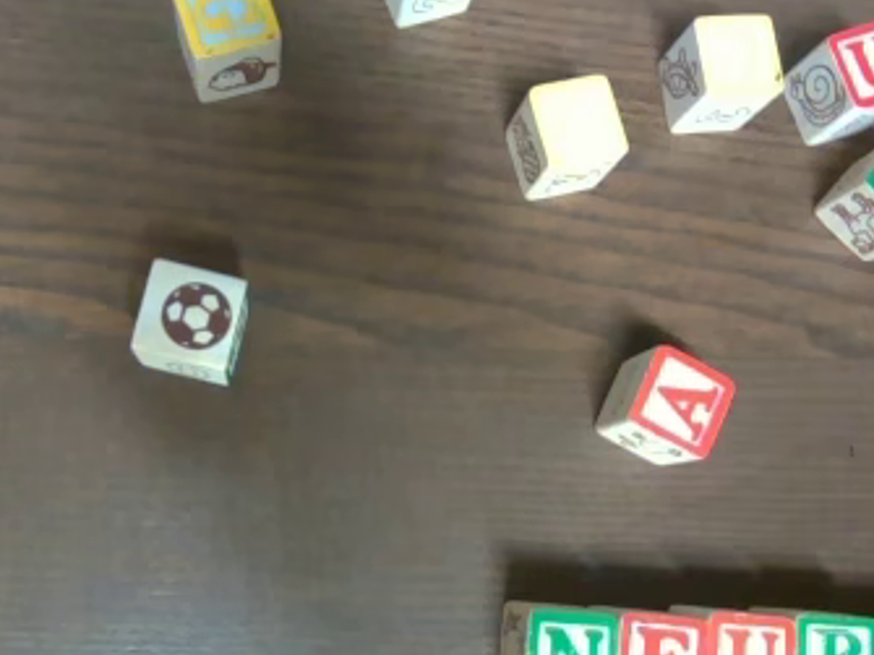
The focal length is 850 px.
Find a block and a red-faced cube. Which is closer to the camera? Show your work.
Block: at (249, 74), depth ≈ 29.5 cm
Red-faced cube: at (661, 638), depth ≈ 26.7 cm
Comparison: 26.7 < 29.5
Answer: red-faced cube
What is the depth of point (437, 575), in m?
0.293
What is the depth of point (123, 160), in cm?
29.9
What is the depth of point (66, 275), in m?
0.291
